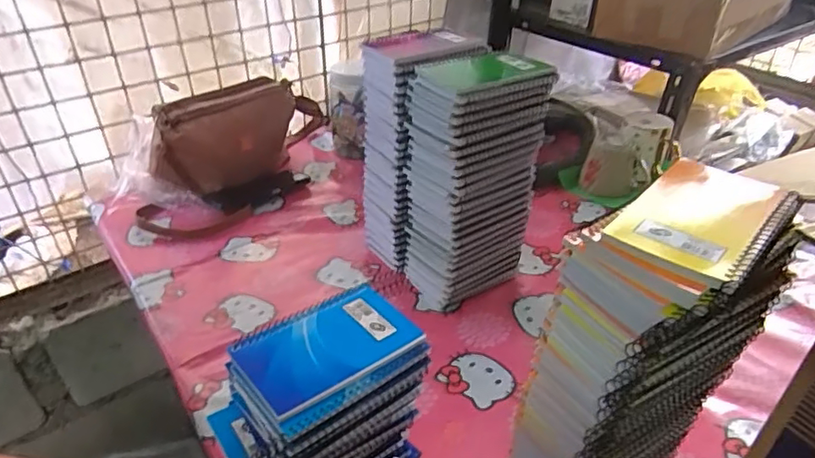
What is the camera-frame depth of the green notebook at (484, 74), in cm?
62.7
